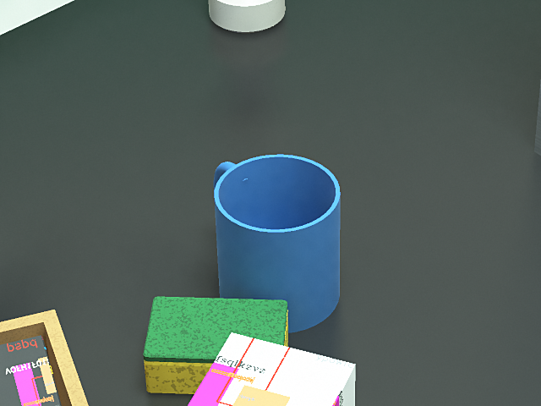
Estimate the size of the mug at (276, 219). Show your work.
Actual size ≈ 10.7 cm
Endpoints: (276, 155), (276, 299)
Size in the image = 299 - 155 = 144 px
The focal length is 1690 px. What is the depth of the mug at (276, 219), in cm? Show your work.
Depth = focal length × actual size / size in the image = 1690 × 10.7 / 144 = 125.6 cm
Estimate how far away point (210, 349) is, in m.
1.139
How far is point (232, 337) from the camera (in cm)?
90.3
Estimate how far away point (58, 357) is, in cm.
108.1
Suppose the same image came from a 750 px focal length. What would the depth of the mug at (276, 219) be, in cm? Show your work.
Depth = focal length × actual size / size in the image = 750 × 10.7 / 144 = 55.7 cm
